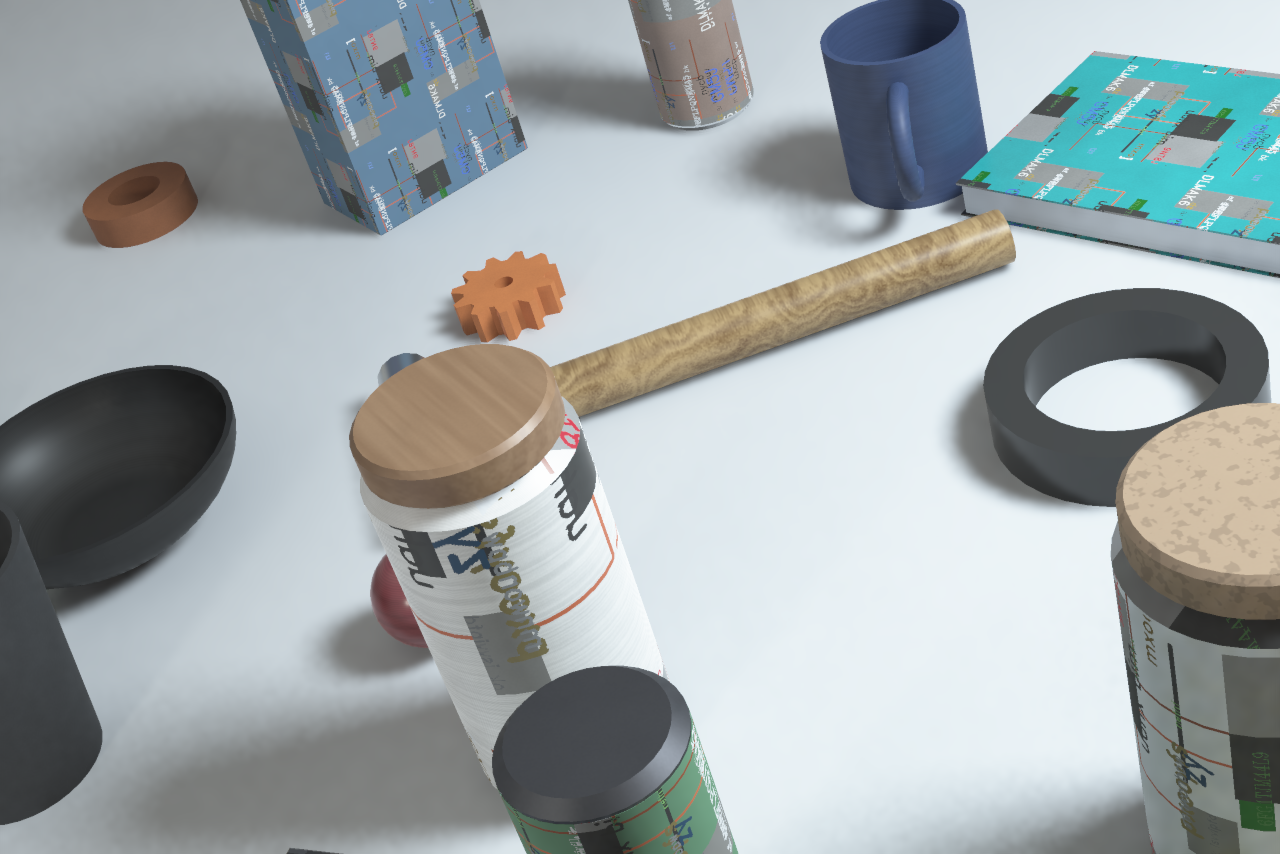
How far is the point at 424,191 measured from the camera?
1001mm

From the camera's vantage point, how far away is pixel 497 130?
1015 millimetres

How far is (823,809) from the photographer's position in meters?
0.60

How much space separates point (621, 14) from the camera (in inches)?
45.02

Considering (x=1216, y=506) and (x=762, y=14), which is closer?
(x=1216, y=506)

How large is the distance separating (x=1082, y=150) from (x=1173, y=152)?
0.04 metres

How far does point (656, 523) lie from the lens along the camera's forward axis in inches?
29.26

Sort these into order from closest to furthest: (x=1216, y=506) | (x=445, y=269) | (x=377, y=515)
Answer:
(x=1216, y=506) < (x=377, y=515) < (x=445, y=269)

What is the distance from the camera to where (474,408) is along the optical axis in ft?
1.85

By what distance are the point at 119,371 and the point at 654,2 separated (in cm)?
32.9

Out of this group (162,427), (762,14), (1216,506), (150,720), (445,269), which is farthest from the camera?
(762,14)

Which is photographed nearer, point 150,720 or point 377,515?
point 377,515

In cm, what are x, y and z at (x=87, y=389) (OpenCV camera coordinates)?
(-26.1, -1.8, 87.1)

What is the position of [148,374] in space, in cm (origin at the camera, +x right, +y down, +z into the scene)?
(-23.1, -2.5, 86.6)

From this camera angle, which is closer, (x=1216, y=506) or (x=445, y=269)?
(x=1216, y=506)

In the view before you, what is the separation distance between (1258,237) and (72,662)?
506 mm

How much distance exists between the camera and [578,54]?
1113 millimetres

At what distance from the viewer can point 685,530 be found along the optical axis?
73.5 centimetres

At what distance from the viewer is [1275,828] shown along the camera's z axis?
0.49m

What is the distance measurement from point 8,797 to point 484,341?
31.0cm

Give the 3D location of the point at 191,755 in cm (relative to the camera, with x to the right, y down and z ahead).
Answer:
(-17.2, 12.6, 70.4)

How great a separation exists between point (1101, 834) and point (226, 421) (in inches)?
16.72

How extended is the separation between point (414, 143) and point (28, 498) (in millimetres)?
280
